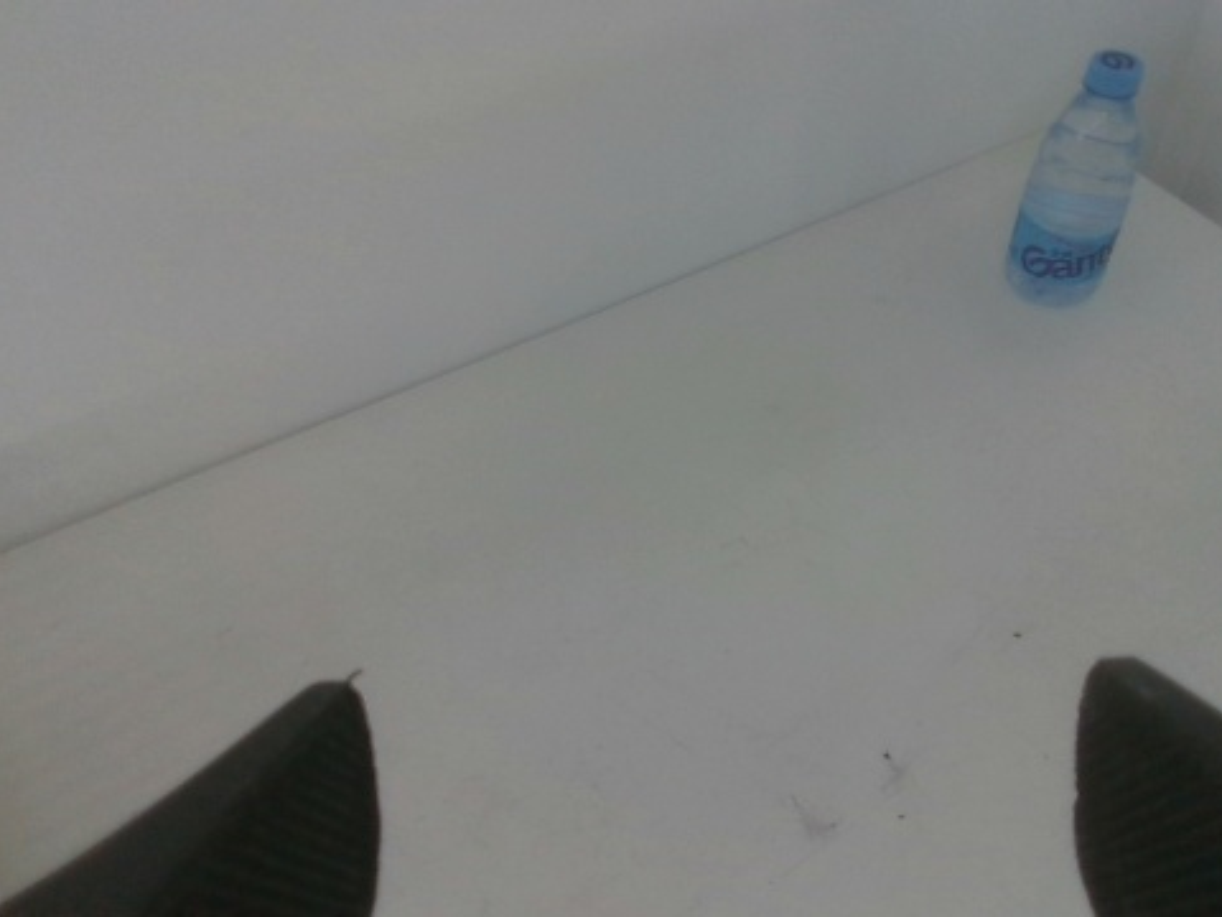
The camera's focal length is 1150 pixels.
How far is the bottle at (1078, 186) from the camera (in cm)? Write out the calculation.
Real span ~ 16.0 cm
Opposite edges: (1042, 301), (1122, 51)
Apparent span = sqrt((1122 - 1042)**2 + (301 - 51)**2) = 262 px
Distance from the camera = focal length * real span / apparent span = 1150 * 16.0 / 262 = 70.2 cm
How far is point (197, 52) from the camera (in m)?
0.508
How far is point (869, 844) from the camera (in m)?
0.519
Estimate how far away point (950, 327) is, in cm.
74.6
